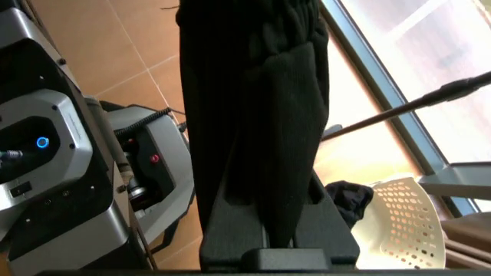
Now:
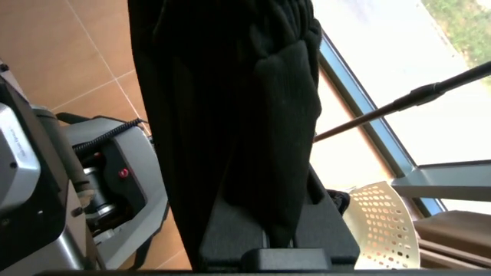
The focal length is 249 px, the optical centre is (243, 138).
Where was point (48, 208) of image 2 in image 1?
[98, 184]
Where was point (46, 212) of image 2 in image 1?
[96, 188]
